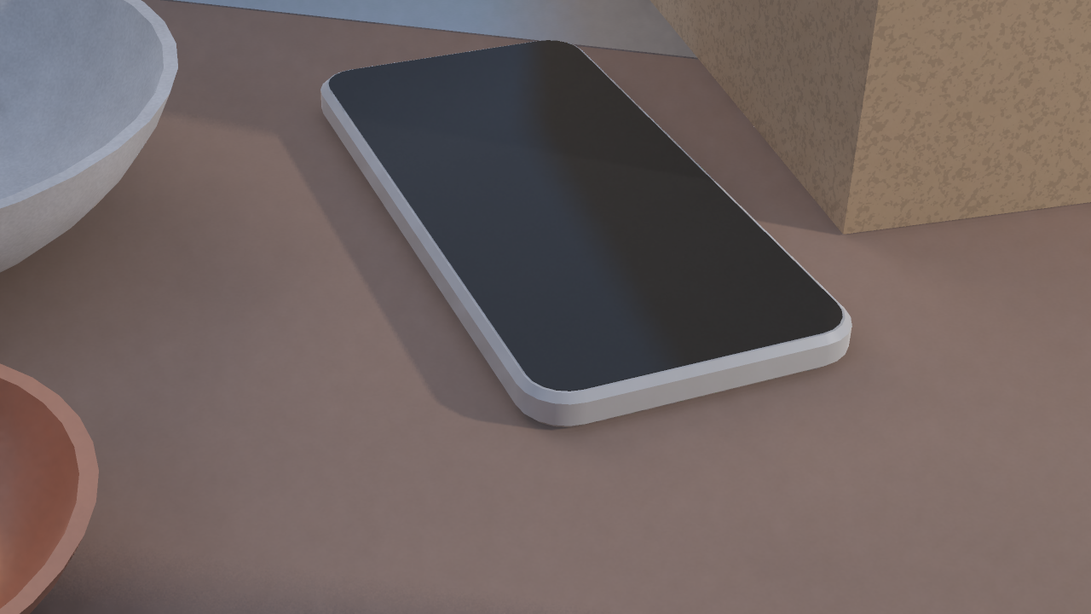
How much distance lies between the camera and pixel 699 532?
0.275m

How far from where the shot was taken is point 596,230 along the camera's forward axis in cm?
34.2

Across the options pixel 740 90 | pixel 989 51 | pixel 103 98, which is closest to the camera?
pixel 989 51

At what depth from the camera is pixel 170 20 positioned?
0.446 m

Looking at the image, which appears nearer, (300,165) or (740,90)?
(300,165)

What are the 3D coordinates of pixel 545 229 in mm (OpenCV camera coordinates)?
(0, -16, 342)

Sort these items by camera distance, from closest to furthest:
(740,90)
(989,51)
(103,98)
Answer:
(989,51) < (103,98) < (740,90)

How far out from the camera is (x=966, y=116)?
13.77 inches

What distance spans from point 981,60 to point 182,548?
0.638 feet

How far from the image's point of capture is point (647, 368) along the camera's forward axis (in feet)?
0.987

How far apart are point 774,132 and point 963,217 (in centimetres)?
5.1

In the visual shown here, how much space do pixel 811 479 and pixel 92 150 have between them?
17.7 cm

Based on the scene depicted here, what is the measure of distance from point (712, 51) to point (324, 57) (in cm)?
10.3

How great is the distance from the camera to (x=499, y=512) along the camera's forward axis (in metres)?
0.278

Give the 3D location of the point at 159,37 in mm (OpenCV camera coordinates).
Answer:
(-84, -59, 351)

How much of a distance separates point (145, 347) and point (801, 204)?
0.152 meters

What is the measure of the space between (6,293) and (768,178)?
0.569 feet

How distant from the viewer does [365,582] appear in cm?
26.3

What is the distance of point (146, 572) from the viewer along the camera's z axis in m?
0.264

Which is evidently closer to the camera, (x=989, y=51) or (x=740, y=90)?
(x=989, y=51)

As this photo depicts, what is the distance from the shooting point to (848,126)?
349 mm

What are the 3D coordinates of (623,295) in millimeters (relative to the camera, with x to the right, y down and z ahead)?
(16, -2, 321)
